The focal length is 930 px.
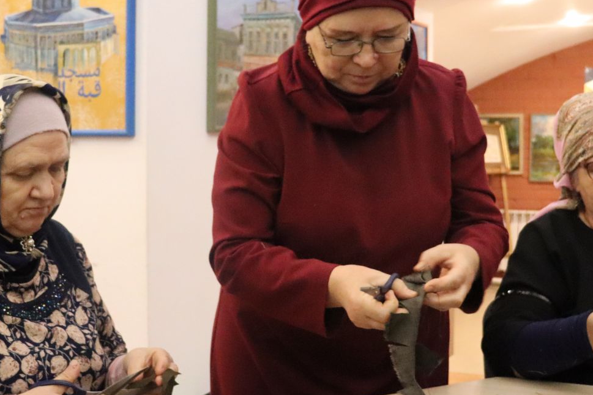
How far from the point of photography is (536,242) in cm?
216

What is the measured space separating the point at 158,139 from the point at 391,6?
206 cm

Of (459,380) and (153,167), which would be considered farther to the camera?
(459,380)

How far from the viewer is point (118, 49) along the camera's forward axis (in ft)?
11.7

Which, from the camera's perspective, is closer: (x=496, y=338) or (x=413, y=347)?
(x=413, y=347)

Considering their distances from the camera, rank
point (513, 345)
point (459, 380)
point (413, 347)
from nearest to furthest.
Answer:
point (413, 347)
point (513, 345)
point (459, 380)

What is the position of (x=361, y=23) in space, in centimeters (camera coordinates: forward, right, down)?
(170, 12, -32)

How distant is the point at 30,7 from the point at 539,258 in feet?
8.05

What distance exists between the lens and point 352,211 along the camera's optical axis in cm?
181

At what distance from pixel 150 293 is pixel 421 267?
6.82 ft

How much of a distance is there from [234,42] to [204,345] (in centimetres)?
131

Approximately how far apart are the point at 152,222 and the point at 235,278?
6.28 feet

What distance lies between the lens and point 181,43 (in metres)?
3.72

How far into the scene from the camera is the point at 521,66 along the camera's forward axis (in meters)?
10.1

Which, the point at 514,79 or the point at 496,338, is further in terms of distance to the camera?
the point at 514,79

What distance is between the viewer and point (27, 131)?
5.57 feet

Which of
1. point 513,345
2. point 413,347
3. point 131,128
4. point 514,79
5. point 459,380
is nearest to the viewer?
point 413,347

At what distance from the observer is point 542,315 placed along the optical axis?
2.06 meters

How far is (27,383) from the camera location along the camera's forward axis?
164cm

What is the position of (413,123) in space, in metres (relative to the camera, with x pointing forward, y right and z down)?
(1.89, 0.24, -0.15)

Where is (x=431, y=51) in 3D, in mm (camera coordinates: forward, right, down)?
(6485, 953, -1032)

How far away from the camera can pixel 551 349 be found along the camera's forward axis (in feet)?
6.36

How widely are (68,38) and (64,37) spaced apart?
0.07 feet
